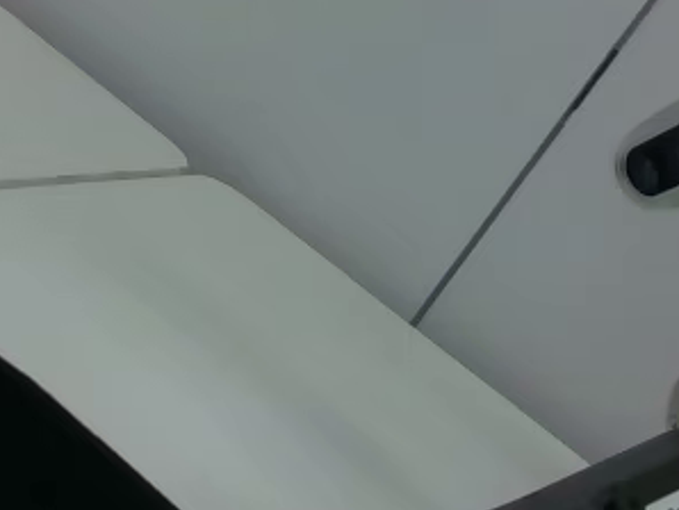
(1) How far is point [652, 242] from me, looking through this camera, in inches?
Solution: 33.3 in
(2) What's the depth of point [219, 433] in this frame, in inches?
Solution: 22.6 in
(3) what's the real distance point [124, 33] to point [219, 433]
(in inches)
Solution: 17.0 in
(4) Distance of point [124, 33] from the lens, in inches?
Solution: 36.5 in
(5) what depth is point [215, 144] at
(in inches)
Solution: 36.2 in
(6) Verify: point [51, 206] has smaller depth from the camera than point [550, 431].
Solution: yes
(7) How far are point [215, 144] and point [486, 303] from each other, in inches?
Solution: 8.1 in
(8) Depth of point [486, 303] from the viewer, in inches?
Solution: 34.6 in
